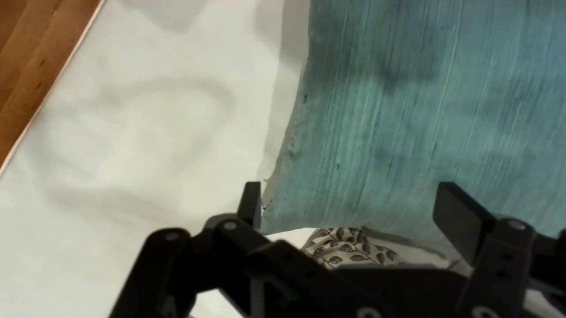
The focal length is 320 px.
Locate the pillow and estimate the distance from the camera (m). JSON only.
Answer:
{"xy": [397, 115], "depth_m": 0.298}

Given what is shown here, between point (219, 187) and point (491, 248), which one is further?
point (219, 187)

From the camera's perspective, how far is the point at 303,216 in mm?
345

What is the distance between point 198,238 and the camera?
4.55 inches

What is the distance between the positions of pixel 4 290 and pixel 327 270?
582 millimetres

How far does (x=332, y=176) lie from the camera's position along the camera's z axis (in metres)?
0.32

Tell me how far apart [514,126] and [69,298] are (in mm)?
595

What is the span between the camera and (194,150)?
1.387 ft

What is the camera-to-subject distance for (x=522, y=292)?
0.08 meters

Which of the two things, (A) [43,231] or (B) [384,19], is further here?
(A) [43,231]

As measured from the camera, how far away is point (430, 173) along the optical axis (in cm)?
30.5

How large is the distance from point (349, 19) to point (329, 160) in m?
0.13

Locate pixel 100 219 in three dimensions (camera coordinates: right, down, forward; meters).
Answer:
(-0.250, 0.081, 0.439)

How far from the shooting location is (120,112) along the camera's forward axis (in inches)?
15.88

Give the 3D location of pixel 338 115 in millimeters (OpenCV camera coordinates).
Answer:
(50, -43, 306)

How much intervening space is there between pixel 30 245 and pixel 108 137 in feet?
0.65

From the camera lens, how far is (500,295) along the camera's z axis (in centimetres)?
7.5

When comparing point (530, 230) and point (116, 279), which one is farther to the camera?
point (116, 279)
